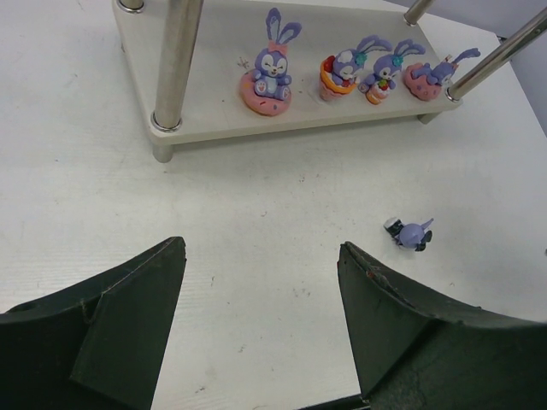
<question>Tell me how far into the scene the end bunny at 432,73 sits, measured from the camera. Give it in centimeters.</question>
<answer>47.7 cm</answer>
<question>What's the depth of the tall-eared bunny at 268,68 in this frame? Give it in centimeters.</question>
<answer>36.1 cm</answer>
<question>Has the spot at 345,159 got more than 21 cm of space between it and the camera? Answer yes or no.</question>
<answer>yes</answer>
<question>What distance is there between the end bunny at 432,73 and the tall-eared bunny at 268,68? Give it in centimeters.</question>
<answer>26.3 cm</answer>
